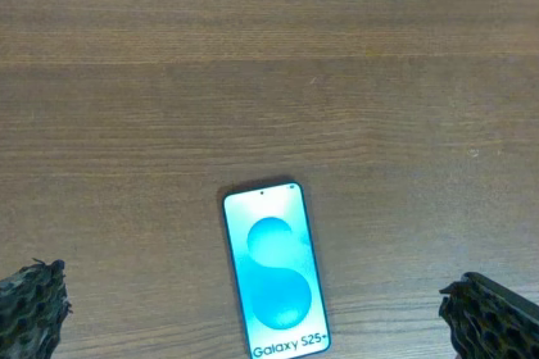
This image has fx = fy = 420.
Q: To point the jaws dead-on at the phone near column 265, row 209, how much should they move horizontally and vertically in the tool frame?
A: The in-plane displacement from the gripper axis to the phone near column 265, row 209 amounts to 1 millimetre right and 150 millimetres down.
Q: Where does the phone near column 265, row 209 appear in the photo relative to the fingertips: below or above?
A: The phone near column 265, row 209 appears above the fingertips in the photo.
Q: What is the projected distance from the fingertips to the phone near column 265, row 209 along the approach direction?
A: To be level with the phone near column 265, row 209, the gripper must still advance 247 millimetres.
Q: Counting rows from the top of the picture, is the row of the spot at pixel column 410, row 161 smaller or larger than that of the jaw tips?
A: The row number is smaller for the spot at pixel column 410, row 161.
